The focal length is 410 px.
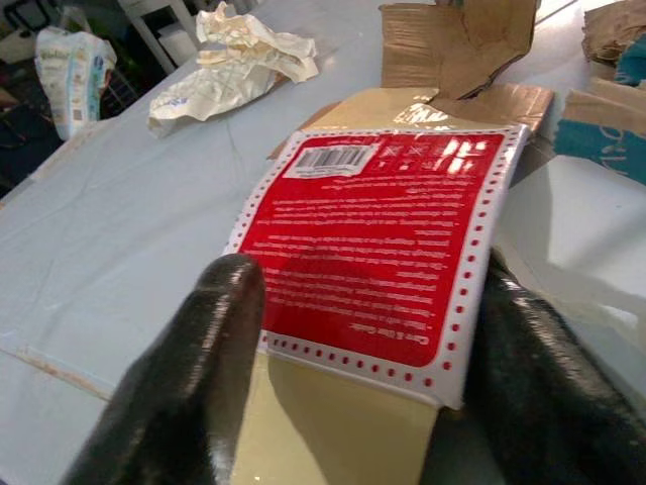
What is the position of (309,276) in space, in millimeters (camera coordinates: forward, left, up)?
(108, 4, -9)

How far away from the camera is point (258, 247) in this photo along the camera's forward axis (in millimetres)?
127

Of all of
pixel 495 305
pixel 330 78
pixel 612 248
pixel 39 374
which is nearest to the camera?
pixel 495 305

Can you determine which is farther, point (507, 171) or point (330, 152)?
point (330, 152)

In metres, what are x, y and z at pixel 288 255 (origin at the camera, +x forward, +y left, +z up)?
(0.118, 0.010, -0.004)

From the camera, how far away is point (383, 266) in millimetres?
97

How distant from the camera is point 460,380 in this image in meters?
0.07

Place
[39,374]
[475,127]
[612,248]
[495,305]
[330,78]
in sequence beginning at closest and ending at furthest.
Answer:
[495,305] < [612,248] < [475,127] < [39,374] < [330,78]

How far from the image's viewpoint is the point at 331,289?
0.335 ft

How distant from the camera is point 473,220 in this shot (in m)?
0.09

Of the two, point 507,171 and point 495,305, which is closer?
point 495,305

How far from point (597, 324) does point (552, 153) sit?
0.208 feet

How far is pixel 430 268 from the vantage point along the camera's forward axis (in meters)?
0.09

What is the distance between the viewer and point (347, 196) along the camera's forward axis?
123mm

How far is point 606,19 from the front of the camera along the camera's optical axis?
0.14 meters

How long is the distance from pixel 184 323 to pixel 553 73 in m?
0.16

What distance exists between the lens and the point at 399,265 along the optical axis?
9.5 cm

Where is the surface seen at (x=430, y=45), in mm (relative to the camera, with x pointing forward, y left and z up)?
(196, -51, 94)

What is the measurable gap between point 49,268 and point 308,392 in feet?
0.65

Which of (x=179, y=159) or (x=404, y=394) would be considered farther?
(x=179, y=159)

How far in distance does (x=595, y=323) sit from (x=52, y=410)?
16.4 cm

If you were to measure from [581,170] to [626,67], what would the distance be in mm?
31
